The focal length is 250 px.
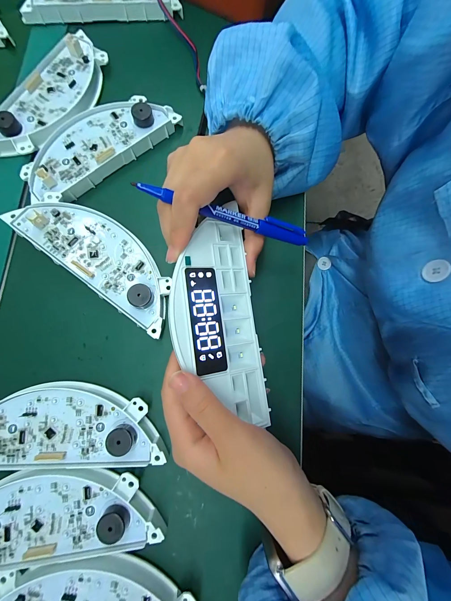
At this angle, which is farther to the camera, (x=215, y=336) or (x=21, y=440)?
(x=21, y=440)

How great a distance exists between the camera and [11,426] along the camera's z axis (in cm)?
21.5

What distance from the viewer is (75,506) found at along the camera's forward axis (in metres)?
0.203

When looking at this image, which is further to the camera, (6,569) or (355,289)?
(355,289)

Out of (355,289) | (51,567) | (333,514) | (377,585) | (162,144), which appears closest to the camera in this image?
(377,585)

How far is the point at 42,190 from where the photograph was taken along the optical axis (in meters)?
0.255

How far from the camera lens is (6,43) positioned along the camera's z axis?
1.035 feet

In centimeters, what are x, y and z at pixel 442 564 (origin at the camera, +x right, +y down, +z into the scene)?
(16.2, 19.8, 19.0)

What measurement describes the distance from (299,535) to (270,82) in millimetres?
307

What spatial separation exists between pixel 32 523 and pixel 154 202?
1.025 feet

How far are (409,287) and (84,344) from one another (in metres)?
0.303

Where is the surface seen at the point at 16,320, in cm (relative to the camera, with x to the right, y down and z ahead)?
(-20.2, 1.9, 24.5)

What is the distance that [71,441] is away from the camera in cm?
21.3

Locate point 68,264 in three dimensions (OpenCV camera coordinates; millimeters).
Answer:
(-145, -33, 233)

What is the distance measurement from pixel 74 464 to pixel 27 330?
130mm

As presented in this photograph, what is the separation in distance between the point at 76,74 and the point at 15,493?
16.26 inches

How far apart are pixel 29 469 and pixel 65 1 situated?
50.5cm

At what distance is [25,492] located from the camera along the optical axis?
0.672 feet

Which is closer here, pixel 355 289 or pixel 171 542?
pixel 171 542

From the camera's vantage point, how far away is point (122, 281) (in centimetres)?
23.7

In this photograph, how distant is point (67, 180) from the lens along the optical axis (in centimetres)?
25.8

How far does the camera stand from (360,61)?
250mm

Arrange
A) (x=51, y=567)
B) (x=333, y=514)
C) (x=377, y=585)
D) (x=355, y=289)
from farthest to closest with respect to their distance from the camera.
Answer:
(x=355, y=289), (x=51, y=567), (x=333, y=514), (x=377, y=585)
